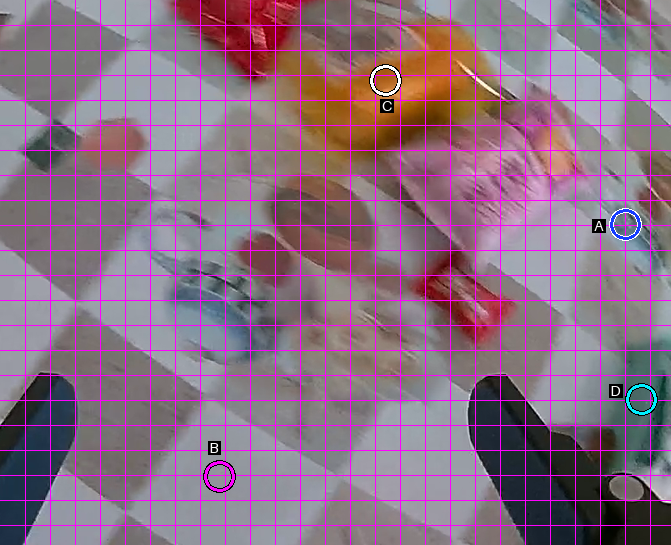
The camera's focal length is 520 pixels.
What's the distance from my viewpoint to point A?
I'd say 28.4 cm.
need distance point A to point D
Close to 10.8 cm.
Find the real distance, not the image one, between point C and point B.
roughly 18.5 cm
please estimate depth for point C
Estimated at 22.0 cm.
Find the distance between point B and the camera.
About 20.3 cm.
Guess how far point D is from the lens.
23.2 cm from the camera.
